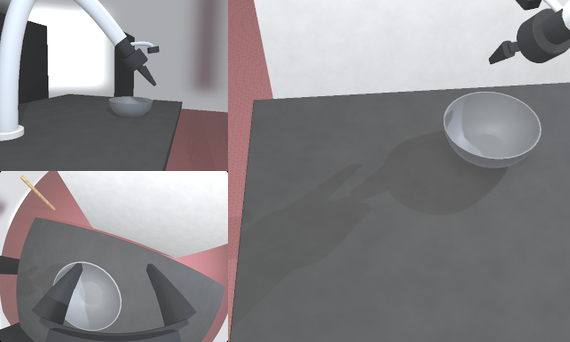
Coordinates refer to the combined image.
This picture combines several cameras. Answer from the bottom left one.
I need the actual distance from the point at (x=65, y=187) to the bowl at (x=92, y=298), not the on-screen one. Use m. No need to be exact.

Just about 2.45 metres.

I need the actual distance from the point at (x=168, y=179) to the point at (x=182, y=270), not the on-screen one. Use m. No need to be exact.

Just about 0.37 metres.

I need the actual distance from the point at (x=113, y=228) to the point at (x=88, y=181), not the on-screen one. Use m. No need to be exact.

Just about 0.63 metres.

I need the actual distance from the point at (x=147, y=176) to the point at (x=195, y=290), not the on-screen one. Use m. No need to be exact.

Just about 0.52 metres.

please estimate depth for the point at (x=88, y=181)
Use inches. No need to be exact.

The point at (x=88, y=181) sits about 15 inches away.

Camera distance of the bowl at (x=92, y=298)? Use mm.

Roughly 246 millimetres.

